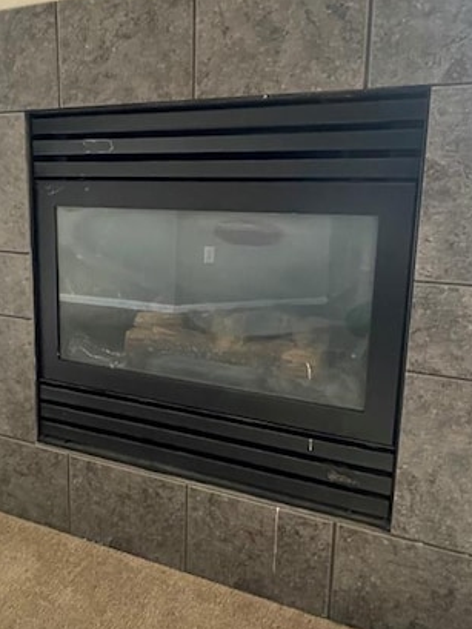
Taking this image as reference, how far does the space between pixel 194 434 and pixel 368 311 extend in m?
0.50

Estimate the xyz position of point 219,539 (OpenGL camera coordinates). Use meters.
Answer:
(-0.04, -0.51, -1.30)

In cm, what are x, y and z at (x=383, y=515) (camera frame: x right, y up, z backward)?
(30, -41, -117)

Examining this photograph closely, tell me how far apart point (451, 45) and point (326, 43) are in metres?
0.22

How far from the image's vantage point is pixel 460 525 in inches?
43.2

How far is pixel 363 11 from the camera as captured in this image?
3.28 ft

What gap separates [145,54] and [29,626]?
4.03 feet

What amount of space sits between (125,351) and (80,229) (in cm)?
33

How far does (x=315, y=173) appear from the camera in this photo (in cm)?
110

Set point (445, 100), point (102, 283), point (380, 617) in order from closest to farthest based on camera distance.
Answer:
point (445, 100) → point (380, 617) → point (102, 283)

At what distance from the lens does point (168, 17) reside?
44.8 inches

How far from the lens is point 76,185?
4.33ft

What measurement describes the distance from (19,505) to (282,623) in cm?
79

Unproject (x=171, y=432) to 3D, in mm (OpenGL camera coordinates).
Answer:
(-160, -283, -1352)

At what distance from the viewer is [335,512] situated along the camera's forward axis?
1.22 meters

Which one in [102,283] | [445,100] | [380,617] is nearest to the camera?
[445,100]

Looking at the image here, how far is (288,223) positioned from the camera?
1.19 m

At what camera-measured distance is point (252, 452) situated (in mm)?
1273

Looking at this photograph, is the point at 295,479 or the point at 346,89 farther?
the point at 295,479

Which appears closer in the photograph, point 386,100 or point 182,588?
point 386,100

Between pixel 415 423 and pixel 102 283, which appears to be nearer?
pixel 415 423

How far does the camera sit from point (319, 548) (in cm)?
121

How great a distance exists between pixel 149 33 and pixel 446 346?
88cm
